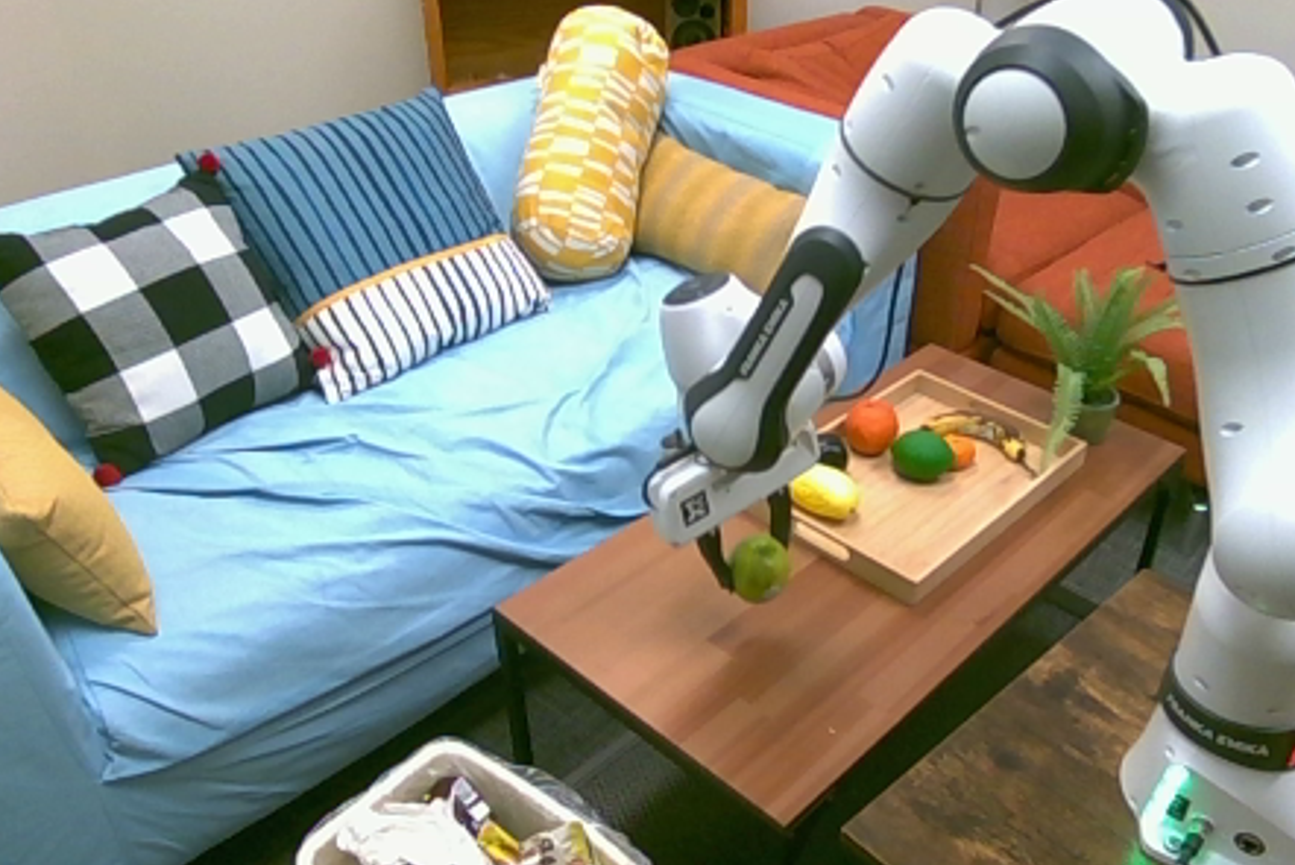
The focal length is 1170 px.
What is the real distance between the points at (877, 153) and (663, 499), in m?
0.425
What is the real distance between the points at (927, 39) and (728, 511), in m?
0.533
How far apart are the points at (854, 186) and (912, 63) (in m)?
0.102
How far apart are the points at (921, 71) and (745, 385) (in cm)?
28.9
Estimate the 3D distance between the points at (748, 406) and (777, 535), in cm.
31.6
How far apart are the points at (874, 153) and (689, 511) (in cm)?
43.6
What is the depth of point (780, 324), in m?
0.946
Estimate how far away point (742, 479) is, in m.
1.204
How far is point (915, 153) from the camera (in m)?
0.858
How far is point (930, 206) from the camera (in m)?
0.898
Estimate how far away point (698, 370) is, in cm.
110.3
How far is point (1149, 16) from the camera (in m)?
0.767
